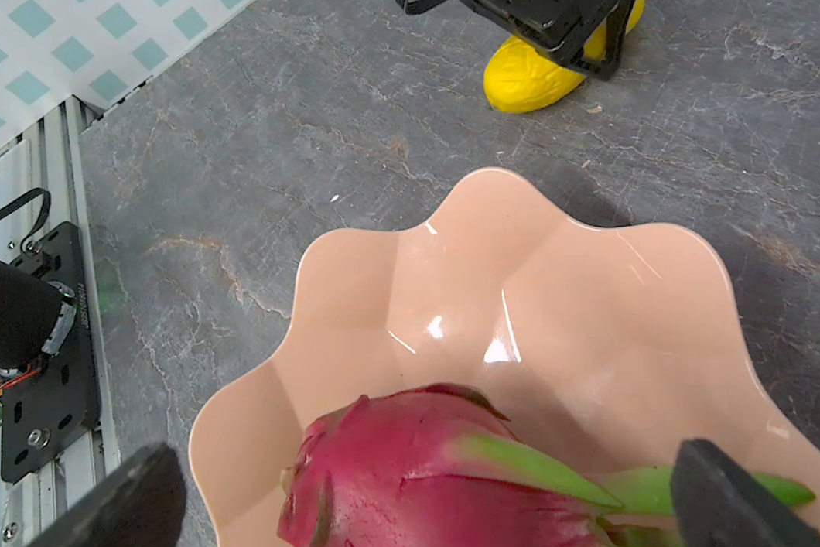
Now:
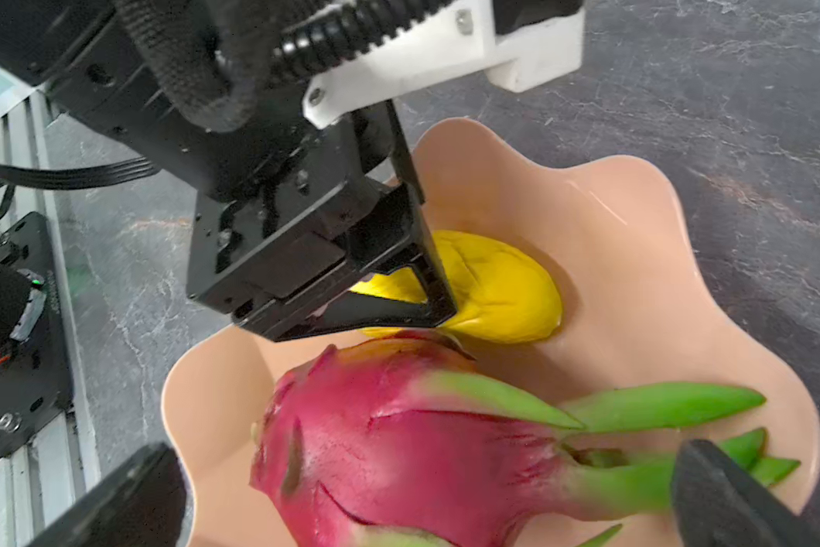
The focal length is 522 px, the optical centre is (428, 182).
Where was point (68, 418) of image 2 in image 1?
[94, 437]
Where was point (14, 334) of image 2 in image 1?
[45, 348]
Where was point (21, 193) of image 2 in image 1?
[55, 202]
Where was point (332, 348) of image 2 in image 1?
[364, 398]
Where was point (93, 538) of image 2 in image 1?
on the gripper
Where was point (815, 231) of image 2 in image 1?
out of view
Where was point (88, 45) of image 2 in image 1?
moved
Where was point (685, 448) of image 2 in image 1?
on the gripper
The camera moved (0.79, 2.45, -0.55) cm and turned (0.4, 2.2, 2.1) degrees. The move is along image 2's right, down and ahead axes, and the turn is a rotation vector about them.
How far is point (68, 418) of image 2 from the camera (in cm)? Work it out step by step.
In image 1: (94, 437)
Lens distortion: small, but non-square pixels can throw off triangulation
Depth ≈ 34.4 cm
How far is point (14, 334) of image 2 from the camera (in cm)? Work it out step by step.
In image 1: (45, 348)
Lens distortion: small, but non-square pixels can throw off triangulation
Depth ≈ 37.4 cm
